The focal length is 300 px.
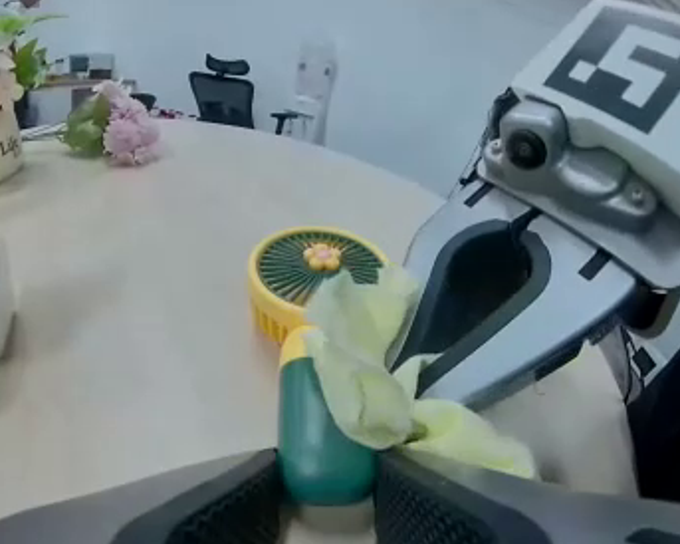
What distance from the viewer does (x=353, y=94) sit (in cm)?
245.5

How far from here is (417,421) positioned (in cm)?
9.5

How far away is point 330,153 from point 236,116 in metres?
1.917

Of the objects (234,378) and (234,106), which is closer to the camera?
(234,378)

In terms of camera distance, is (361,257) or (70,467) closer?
(70,467)

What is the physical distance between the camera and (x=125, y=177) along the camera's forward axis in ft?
0.965

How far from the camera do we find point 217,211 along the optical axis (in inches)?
10.83

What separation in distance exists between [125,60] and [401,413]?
12.900 ft

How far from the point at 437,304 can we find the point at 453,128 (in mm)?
2830

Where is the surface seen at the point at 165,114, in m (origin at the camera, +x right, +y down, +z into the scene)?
(-1.598, -1.518, 2.450)

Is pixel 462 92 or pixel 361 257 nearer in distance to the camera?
pixel 361 257

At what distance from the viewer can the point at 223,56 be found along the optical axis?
7.833 ft

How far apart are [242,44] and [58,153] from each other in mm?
2793

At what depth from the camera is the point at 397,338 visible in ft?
0.426

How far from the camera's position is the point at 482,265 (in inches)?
5.43

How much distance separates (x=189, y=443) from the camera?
98 mm

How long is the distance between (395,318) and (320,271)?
0.047m

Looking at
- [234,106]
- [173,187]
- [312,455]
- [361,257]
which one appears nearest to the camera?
[312,455]

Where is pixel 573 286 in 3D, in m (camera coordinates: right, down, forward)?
(0.086, 0.004, 0.097)

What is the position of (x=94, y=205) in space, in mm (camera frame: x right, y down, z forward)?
(-220, -66, 225)

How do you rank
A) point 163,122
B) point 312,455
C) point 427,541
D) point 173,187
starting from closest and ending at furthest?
point 427,541, point 312,455, point 173,187, point 163,122

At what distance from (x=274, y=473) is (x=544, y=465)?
15.5cm

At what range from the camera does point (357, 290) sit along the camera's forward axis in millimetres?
134
